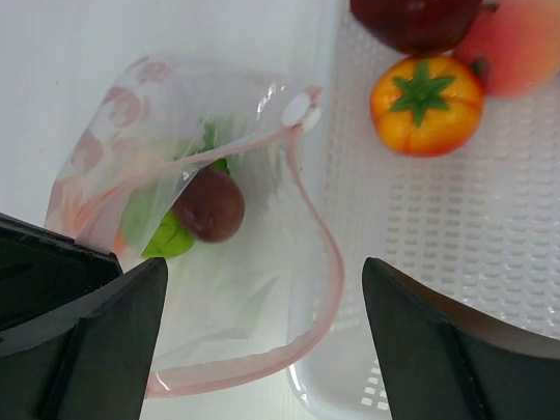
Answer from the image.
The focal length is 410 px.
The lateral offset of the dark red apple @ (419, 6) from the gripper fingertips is 10 centimeters to the right.
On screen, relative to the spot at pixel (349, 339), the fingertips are higher.
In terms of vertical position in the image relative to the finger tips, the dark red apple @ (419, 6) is further up.
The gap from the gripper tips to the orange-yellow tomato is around 20 centimeters.
